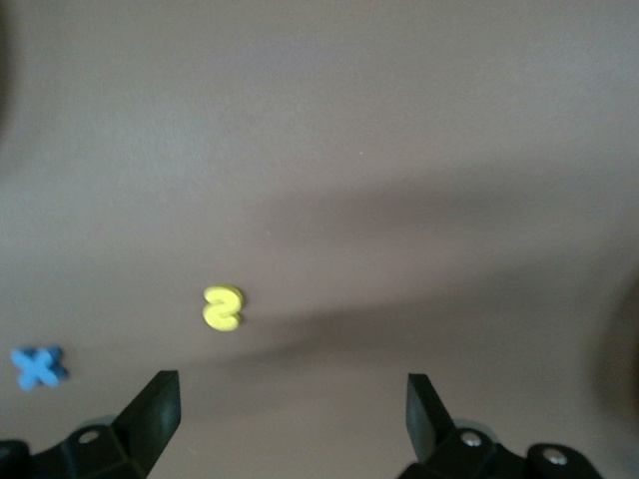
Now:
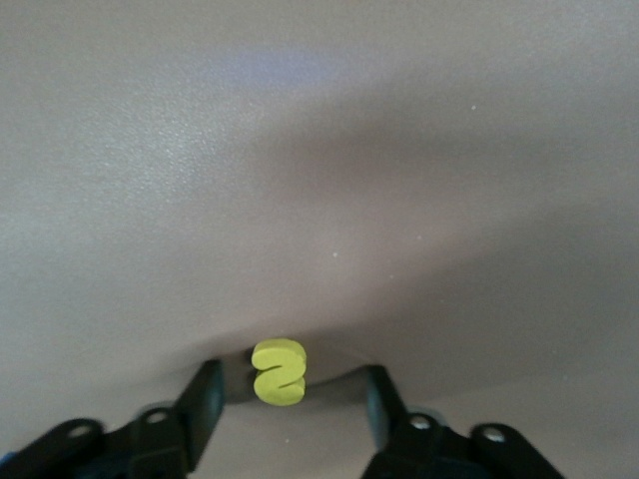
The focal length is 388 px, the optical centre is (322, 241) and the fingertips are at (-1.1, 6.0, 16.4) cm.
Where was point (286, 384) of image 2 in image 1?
[227, 316]
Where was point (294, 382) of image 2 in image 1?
[232, 315]
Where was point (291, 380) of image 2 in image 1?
[230, 313]
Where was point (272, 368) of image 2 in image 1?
[218, 303]
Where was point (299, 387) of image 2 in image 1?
[236, 319]
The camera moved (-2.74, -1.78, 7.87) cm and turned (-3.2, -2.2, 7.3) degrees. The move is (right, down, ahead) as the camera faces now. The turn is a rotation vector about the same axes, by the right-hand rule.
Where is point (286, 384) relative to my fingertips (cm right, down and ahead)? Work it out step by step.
In image 1: (227, 316)
Lens distortion: small
Corrected for the turn = (227, 316) rotated by (3.2, 2.2, -7.3) degrees = (252, 304)
Shift in y = 304 - 384 = -80 px
Pixels from centre = 304 - 241 = 63 px
Depth = (focal length * move down - pixels from centre * move ahead) / shift = (388 * (-1.78) - 63 * 7.87) / (-80) = (-690.64 - 495.81) / (-80) = -1186.45 / (-80) = 14.8 cm
Right of the camera = (x - centre x) * depth / focal length = (286 - 322) * 14.8 / 388 = -1.4 cm
Down from the camera = (y - centre y) * depth / focal length = (384 - 241) * 14.8 / 388 = 5.5 cm
Offset = (right, down, depth) - fingertips = (-1.4, 5.5, 14.8) - (-1.1, 6.0, 16.4) = (-0.3, -0.5, -1.6) cm
Between the fingers? yes
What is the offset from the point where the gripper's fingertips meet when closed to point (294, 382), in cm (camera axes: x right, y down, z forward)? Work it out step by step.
In image 1: (232, 315)
Lens distortion: small
Corrected for the turn = (232, 315) rotated by (3.2, 2.2, -7.3) degrees = (257, 302)
Shift in y = 302 - 382 = -80 px
Pixels from centre = 302 - 241 = 61 px
Depth = (focal length * move down - pixels from centre * move ahead) / shift = (388 * (-1.78) - 61 * 7.87) / (-80) = (-690.64 - 480.07) / (-80) = -1170.71 / (-80) = 14.6 cm
Right of the camera = (x - centre x) * depth / focal length = (294 - 322) * 14.6 / 388 = -1.1 cm
Down from the camera = (y - centre y) * depth / focal length = (382 - 241) * 14.6 / 388 = 5.3 cm
Offset = (right, down, depth) - fingertips = (-1.1, 5.3, 14.6) - (-1.1, 6.0, 16.4) = (0.0, -0.7, -1.8) cm
Between the fingers? yes
